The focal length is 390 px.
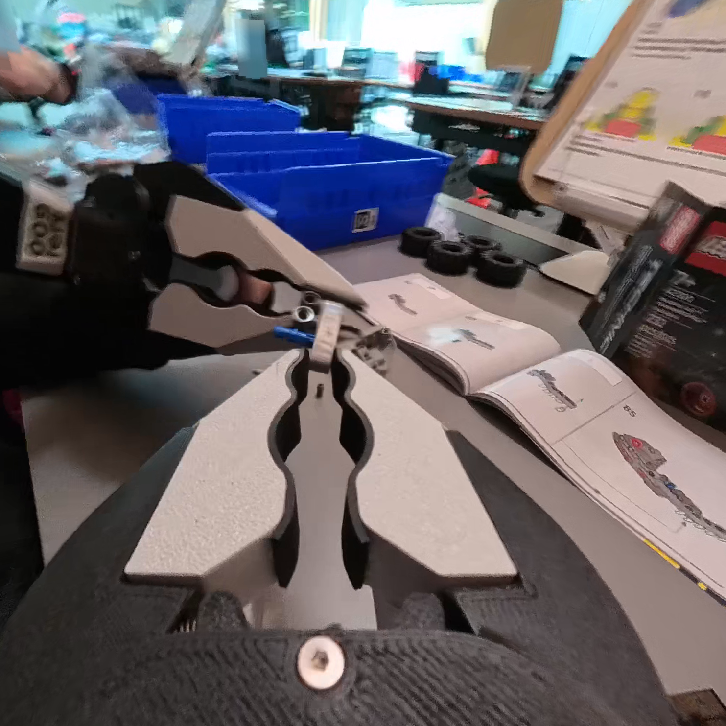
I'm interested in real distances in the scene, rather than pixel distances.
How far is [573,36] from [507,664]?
6.808 metres

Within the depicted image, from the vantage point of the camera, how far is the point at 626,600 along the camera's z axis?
0.207 metres

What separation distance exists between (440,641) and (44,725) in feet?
0.156

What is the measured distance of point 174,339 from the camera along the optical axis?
183mm

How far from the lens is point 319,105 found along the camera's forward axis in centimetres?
335.1

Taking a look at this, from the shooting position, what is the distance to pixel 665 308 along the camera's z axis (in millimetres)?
338

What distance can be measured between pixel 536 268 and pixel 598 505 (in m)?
0.400

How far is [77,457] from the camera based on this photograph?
219mm

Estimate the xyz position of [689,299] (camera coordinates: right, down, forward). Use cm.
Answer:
(23.8, -4.5, 32.5)

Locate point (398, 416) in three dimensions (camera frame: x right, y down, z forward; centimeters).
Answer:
(0.8, 1.4, 9.9)

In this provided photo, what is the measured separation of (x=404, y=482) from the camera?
8.0 cm

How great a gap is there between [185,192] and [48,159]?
2.532 ft

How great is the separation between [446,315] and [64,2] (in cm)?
605.7

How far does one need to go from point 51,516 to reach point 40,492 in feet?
0.063

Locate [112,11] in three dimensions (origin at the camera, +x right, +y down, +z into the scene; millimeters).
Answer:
(-2826, -3902, 4375)

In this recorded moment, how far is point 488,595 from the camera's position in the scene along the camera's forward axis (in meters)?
0.061

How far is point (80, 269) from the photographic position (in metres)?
0.191

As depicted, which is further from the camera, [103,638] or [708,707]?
[708,707]

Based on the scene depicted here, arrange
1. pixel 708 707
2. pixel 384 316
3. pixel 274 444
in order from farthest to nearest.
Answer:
1. pixel 384 316
2. pixel 708 707
3. pixel 274 444

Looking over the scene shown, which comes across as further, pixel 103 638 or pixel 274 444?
pixel 274 444

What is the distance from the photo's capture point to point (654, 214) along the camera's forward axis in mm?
376

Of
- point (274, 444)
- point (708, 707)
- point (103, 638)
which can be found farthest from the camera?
point (708, 707)
